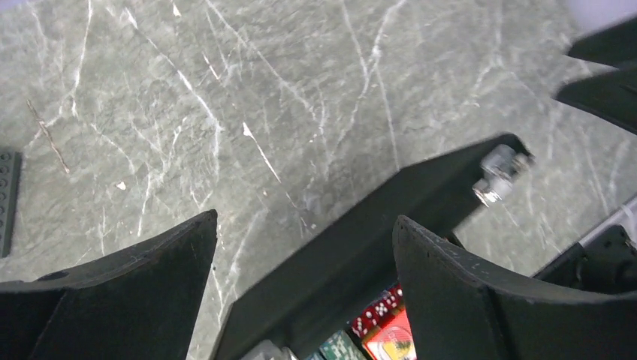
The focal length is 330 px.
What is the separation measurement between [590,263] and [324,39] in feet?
1.778

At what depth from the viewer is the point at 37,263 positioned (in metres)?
0.395

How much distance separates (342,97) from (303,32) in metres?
0.114

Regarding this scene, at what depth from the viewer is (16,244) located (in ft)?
1.288

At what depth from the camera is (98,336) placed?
7.0cm

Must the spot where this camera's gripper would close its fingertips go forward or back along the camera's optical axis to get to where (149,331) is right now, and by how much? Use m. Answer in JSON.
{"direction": "back", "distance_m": 0.059}

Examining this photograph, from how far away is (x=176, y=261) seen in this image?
0.107 metres

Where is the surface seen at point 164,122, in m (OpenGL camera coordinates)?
(-0.207, 0.080, -0.435)

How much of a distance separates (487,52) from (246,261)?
506mm

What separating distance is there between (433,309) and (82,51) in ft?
1.710

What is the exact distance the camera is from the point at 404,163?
0.492 metres

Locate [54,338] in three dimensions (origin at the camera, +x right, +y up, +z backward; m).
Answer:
(-0.049, -0.029, -0.060)

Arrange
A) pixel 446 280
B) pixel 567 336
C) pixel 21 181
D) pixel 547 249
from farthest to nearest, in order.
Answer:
pixel 547 249
pixel 21 181
pixel 446 280
pixel 567 336

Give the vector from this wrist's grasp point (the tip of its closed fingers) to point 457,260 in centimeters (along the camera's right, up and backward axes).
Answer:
(4.6, -0.5, 5.8)

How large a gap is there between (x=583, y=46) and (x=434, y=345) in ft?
1.038

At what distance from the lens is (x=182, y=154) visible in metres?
0.436

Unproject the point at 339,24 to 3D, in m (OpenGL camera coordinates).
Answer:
(0.034, 0.240, -0.491)

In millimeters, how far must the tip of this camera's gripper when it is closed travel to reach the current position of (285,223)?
307

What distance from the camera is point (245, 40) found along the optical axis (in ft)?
1.521

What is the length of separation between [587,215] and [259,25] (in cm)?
61.3

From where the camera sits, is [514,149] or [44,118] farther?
[44,118]

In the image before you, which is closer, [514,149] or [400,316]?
[514,149]

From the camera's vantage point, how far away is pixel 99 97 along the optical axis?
1.388 ft

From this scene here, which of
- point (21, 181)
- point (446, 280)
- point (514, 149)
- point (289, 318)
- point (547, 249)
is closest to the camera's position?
point (446, 280)

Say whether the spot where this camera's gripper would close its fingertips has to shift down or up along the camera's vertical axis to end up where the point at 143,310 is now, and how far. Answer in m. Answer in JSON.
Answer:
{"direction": "down", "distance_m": 0.017}

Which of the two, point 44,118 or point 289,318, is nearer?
point 289,318

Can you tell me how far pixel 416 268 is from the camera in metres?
0.113
